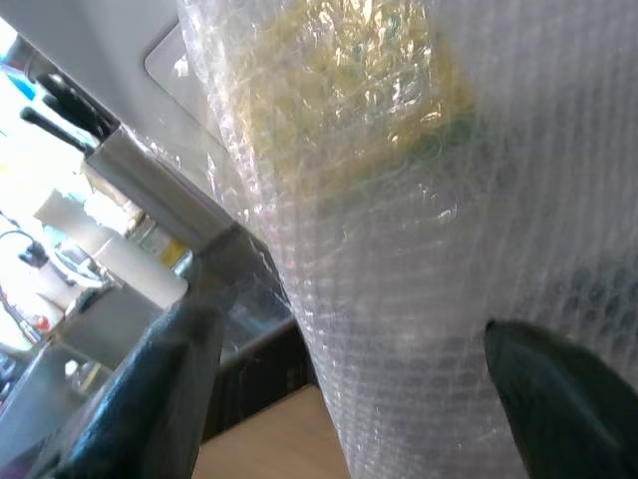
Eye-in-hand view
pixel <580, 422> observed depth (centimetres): 6.7
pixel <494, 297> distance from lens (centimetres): 13.0
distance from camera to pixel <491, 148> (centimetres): 11.7
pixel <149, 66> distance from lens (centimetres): 12.6
